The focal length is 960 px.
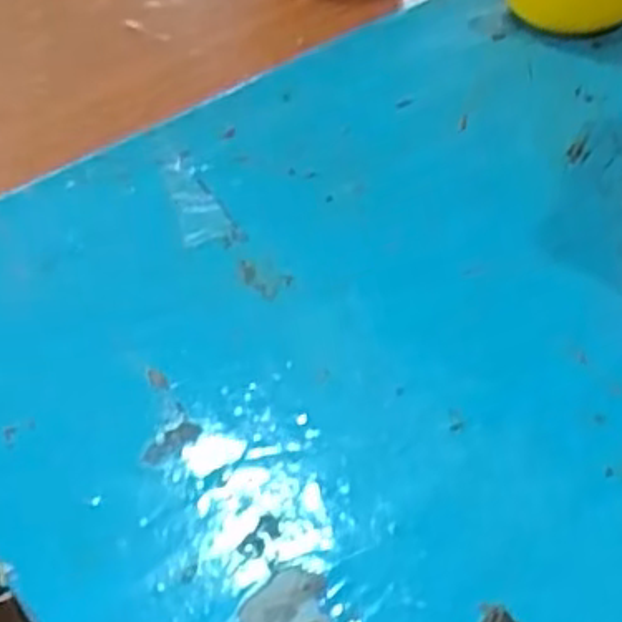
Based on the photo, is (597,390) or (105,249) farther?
(105,249)

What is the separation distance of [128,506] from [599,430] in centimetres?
21.4

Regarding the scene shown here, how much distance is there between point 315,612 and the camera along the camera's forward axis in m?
0.377

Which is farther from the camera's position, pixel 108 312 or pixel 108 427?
pixel 108 312

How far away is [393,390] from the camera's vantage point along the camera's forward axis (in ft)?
1.488

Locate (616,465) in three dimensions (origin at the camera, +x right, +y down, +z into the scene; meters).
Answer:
(0.134, 0.068, 0.415)

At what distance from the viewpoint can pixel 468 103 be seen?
0.601 metres

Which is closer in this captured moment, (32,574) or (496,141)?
(32,574)

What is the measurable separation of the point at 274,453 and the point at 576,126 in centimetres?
28.8

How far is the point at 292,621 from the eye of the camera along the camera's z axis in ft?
1.230

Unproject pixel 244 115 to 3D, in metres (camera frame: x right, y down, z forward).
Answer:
(-0.041, -0.119, 0.605)

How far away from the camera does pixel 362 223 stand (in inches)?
21.12

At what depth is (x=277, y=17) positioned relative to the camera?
2.280ft

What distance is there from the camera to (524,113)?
59.2 cm

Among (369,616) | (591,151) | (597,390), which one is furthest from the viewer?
(591,151)

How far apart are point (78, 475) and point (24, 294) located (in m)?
0.115

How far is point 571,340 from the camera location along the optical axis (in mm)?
468

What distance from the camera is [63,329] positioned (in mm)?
489

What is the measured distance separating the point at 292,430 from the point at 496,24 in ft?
1.176

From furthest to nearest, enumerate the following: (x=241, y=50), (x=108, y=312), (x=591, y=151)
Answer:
1. (x=241, y=50)
2. (x=591, y=151)
3. (x=108, y=312)

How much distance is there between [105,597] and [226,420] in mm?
97

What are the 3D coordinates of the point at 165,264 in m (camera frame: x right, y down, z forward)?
(-0.078, -0.024, 0.519)

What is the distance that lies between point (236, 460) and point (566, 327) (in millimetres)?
177
